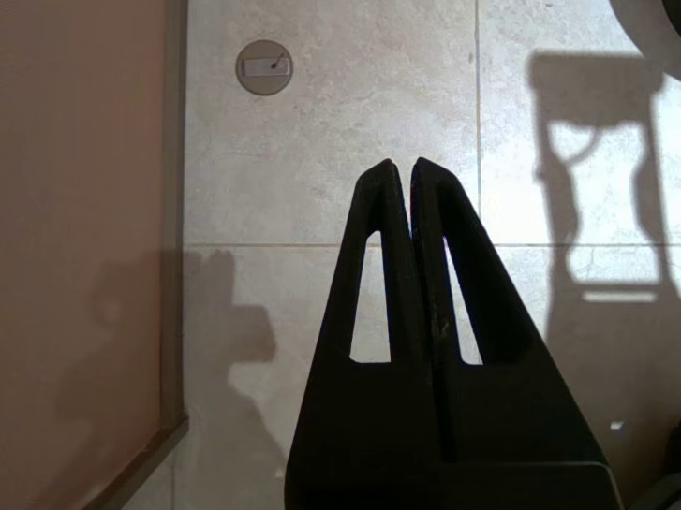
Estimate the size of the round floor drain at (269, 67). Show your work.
True size: about 5.8 cm
Endpoints: (236, 67), (292, 67)
Size in the image = 292 - 236 = 56 px
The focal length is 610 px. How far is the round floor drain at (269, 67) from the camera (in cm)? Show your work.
Distance = focal length * true size / size in the image = 610 * 5.8 / 56 = 63.2 cm
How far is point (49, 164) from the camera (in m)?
0.382
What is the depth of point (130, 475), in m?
0.501
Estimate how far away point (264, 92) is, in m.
0.628
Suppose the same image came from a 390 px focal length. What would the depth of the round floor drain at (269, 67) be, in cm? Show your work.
Distance = focal length * true size / size in the image = 390 * 5.8 / 56 = 40.4 cm
